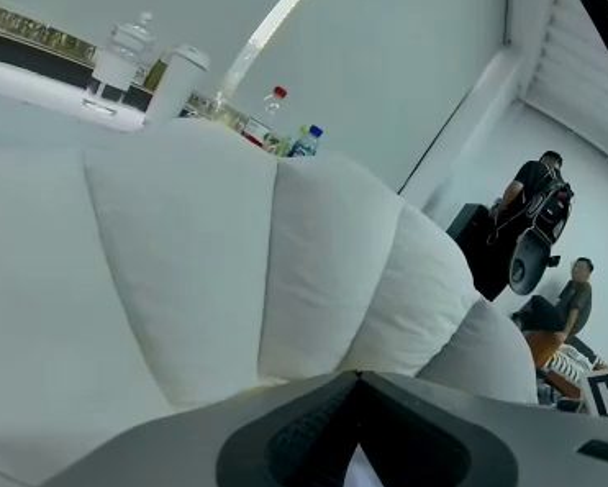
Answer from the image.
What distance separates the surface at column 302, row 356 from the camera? about 358 mm
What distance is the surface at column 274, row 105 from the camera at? about 616 mm
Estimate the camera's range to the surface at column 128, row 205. about 235 mm
